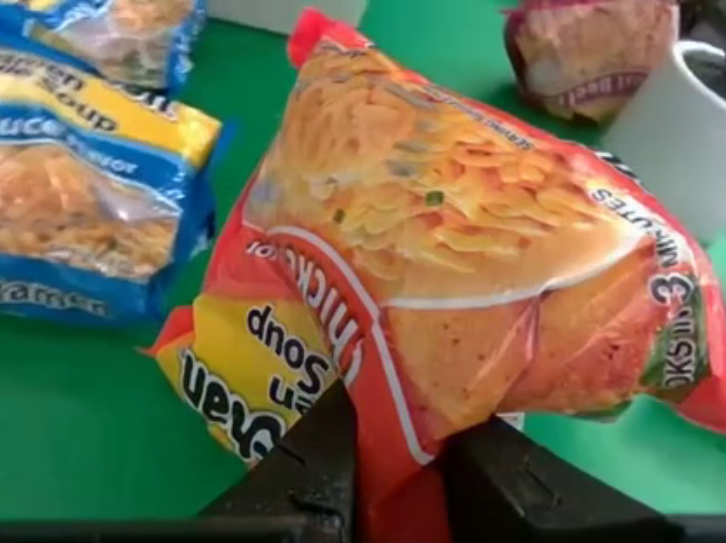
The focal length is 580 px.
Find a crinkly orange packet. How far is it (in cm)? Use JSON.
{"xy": [490, 280], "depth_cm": 8.1}
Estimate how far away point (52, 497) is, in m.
0.156
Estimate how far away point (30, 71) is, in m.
0.203
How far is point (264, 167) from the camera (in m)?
0.127
